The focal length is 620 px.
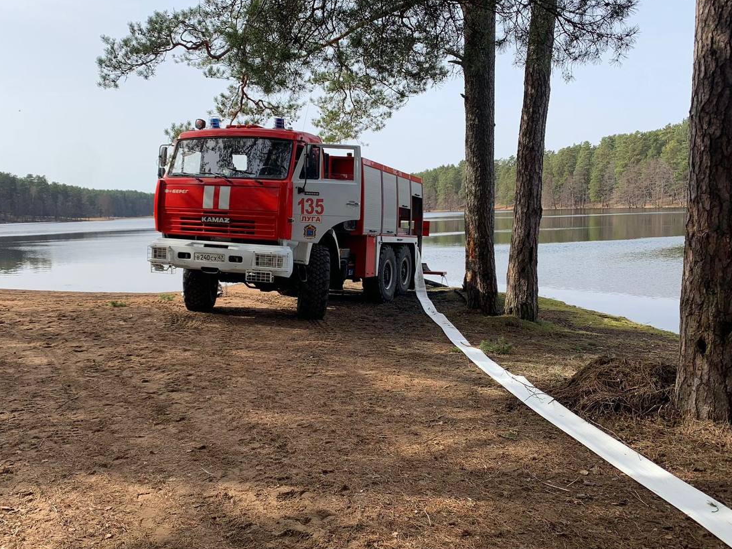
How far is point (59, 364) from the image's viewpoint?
602 centimetres

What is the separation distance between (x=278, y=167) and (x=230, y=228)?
1.10 m

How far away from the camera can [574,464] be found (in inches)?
152

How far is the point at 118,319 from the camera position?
8.82 meters

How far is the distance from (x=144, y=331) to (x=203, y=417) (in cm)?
373

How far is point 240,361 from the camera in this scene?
21.6 ft

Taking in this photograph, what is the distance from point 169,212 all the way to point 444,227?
51578mm

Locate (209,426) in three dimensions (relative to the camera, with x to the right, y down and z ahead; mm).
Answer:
(-1127, 1095, 4387)

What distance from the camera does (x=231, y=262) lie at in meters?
8.40

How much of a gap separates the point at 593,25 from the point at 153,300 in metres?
8.52

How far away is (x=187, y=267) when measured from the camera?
28.4 feet

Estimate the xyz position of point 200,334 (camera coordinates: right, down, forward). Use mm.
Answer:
(-2164, 783, 7982)

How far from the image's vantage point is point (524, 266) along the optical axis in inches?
382

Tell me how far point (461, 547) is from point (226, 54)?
10.0 metres

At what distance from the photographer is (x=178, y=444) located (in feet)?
13.1

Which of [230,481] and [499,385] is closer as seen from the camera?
[230,481]

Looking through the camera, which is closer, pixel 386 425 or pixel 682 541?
pixel 682 541

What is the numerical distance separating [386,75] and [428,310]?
13.4 ft

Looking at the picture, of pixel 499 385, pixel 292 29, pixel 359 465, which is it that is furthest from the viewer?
pixel 292 29

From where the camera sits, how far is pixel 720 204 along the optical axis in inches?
163

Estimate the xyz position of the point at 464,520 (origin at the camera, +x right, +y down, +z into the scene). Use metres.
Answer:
(0.49, 1.23, 3.08)

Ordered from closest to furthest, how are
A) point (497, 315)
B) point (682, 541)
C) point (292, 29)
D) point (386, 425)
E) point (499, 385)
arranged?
1. point (682, 541)
2. point (386, 425)
3. point (499, 385)
4. point (292, 29)
5. point (497, 315)

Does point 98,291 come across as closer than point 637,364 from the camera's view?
No
